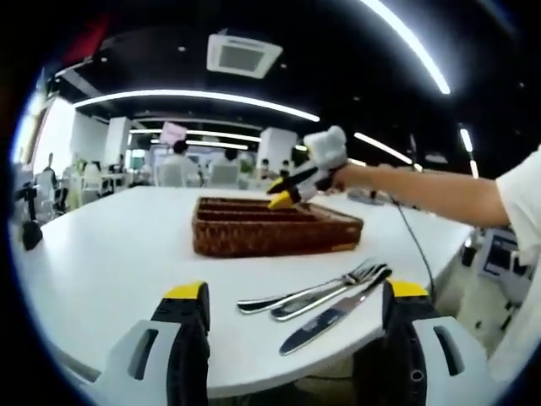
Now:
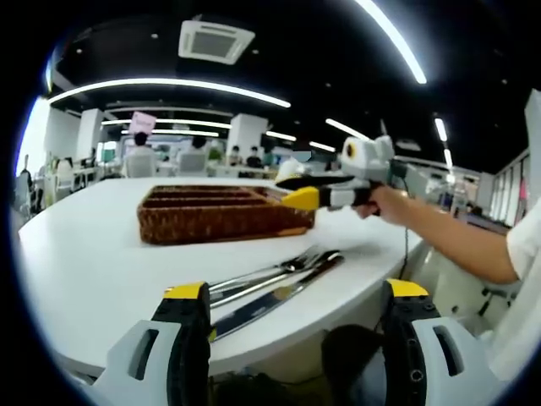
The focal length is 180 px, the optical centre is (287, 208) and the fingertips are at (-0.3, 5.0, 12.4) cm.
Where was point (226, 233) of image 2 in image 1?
[283, 248]
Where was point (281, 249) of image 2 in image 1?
[336, 263]
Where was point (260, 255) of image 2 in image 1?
[318, 269]
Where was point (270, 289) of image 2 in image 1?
[336, 301]
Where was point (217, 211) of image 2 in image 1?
[277, 227]
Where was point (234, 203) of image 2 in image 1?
[289, 219]
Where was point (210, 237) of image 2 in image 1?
[267, 251]
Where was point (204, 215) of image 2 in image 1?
[264, 230]
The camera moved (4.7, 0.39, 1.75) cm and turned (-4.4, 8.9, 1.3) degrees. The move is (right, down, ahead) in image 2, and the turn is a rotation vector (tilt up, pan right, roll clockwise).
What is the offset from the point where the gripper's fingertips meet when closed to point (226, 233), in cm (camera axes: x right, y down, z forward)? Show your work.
In image 1: (283, 248)
Lens distortion: too large to triangulate
Depth by eye ≈ 27.5 cm
Right of the camera ≈ -9.9 cm
Down from the camera ≈ 4.1 cm
Offset = (right, down, depth) − fingertips = (-9.9, 4.1, 27.5) − (-0.3, 5.0, 12.4) = (-9.6, -0.9, 15.1) cm
Between the fingers? no
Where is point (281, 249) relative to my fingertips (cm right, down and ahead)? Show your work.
In image 1: (336, 263)
Lens distortion: too large to triangulate
Depth by eye ≈ 27.3 cm
Right of the camera = (x − centre x) × depth ÷ focal length = (281 − 287) × 27.3 ÷ 180 = -0.9 cm
Down from the camera = (y − centre y) × depth ÷ focal length = (249 − 208) × 27.3 ÷ 180 = 6.2 cm
Offset = (right, down, depth) − fingertips = (-0.9, 6.2, 27.3) − (-0.3, 5.0, 12.4) = (-0.6, 1.2, 14.9) cm
Between the fingers? no
